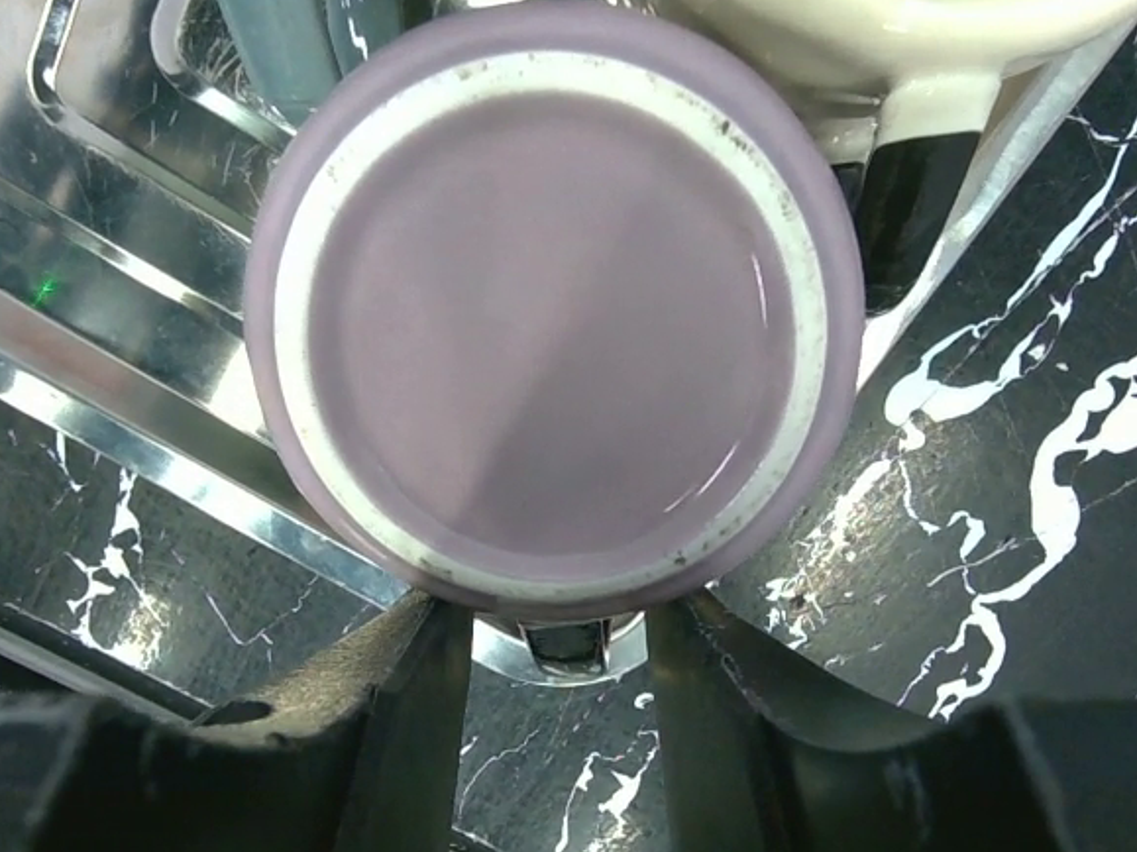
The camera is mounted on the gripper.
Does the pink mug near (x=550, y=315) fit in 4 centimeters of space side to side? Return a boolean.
False
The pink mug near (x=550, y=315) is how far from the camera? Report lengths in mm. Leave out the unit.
97
